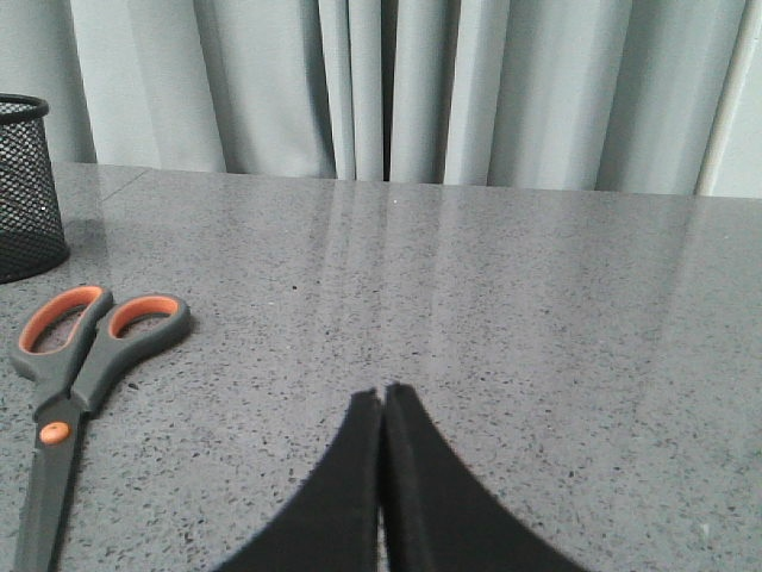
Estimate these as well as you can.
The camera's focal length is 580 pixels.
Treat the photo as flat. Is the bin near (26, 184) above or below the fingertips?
above

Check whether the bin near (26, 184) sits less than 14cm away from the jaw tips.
nope

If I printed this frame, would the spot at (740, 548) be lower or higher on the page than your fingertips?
lower

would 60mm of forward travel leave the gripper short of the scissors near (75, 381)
yep

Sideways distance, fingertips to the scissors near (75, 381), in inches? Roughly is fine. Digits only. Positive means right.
-5

